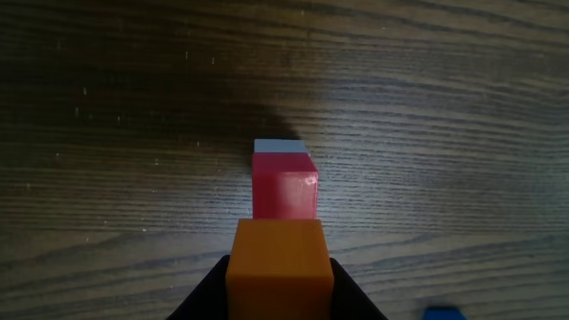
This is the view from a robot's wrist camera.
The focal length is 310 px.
**Question:** Quick one: depth of the point at column 542, row 242, in cm? No need to be exact. Digits only.
**Answer:** 20

**Question:** I'm trying to figure out if the red-pink cube at pixel column 285, row 187 or the point at column 24, row 104 is closer to the camera. Which?
**Answer:** red-pink cube at pixel column 285, row 187

**Question:** Which is closer to the camera if you compare the orange cube at pixel column 281, row 265 and the point at column 302, row 166?
**Answer:** orange cube at pixel column 281, row 265

**Question:** Could you estimate how far the point at column 341, row 245 is from the camera, in cm? No need to be exact. Digits only.
**Answer:** 19

**Question:** Depth estimate for the point at column 166, row 44, please. Use cm. No need to be exact. Digits only.
**Answer:** 15

**Question:** How far is the point at column 24, row 104 to the point at column 166, row 44, in cm? No need to be exact. Digits only.
**Answer:** 8

**Question:** What's the z-distance of the point at column 102, row 162 from the camera, in cm? No need to be exact. Digits only.
**Answer:** 16

